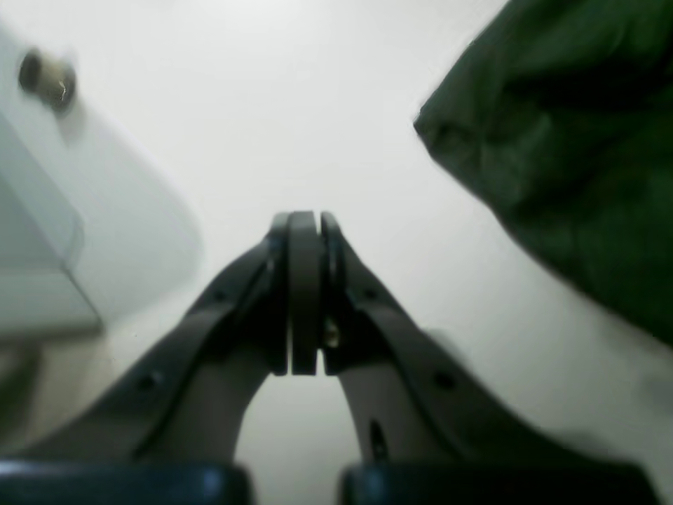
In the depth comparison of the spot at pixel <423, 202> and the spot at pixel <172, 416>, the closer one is the spot at pixel <172, 416>.
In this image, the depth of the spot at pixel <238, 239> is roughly 30.7 centimetres.
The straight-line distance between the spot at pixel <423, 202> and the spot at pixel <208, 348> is 19.3 centimetres.
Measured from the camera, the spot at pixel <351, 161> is 26.2 centimetres away.
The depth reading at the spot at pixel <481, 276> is 22.6 centimetres.
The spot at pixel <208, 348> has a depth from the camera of 7.0 centimetres.
